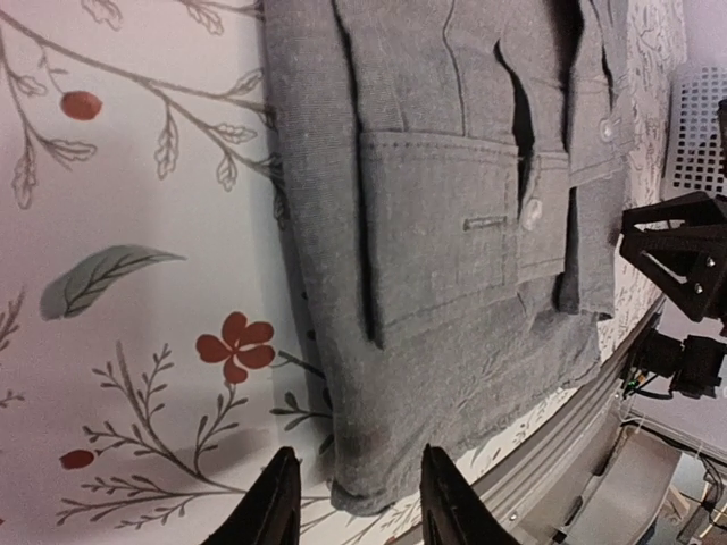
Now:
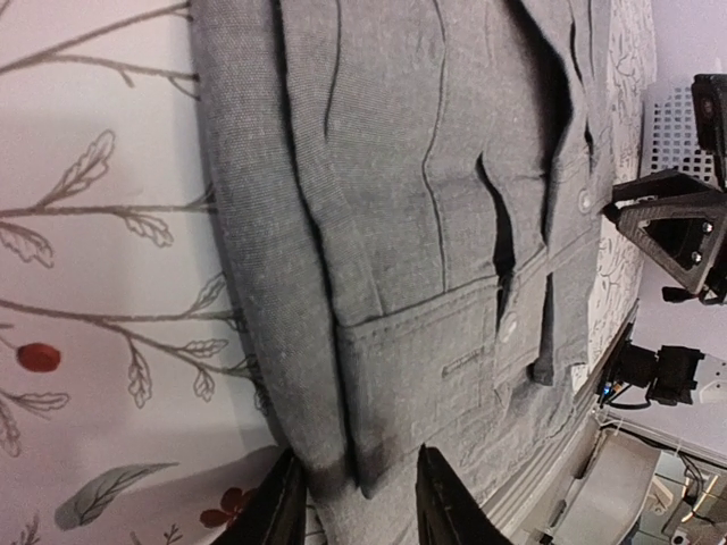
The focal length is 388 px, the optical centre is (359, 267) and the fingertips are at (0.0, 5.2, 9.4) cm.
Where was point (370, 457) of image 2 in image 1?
[386, 291]
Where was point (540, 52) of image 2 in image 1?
out of view
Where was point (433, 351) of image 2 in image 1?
[454, 189]
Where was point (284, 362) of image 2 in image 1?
[306, 145]
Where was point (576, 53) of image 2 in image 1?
out of view
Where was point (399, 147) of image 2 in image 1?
[420, 4]
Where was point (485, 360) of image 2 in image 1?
[508, 233]
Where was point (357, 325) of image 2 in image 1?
[379, 130]
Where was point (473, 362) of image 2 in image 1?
[495, 229]
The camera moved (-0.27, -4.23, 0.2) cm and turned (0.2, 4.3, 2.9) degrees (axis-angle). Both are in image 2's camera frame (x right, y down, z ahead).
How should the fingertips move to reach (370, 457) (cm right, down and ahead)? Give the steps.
Same point in image 1: (386, 291)
Lens distortion: too large to triangulate
Estimated depth ≈ 9.2 cm
Right of the camera ≈ 0.3 cm
Down from the camera ≈ 4.9 cm
Offset = (right, down, depth) − fingertips = (0.3, 4.9, 9.2) − (0.0, 5.2, 9.4) = (0.3, -0.3, -0.2) cm
Between the fingers? yes
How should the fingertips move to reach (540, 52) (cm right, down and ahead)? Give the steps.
Same point in image 1: out of view, so can't triangulate
Estimated depth ≈ 12.6 cm
Right of the camera ≈ 7.1 cm
Down from the camera ≈ -8.5 cm
Offset = (right, down, depth) − fingertips = (7.1, -8.5, 12.6) − (0.0, 5.2, 9.4) = (7.1, -13.7, 3.2) cm
Between the fingers? no
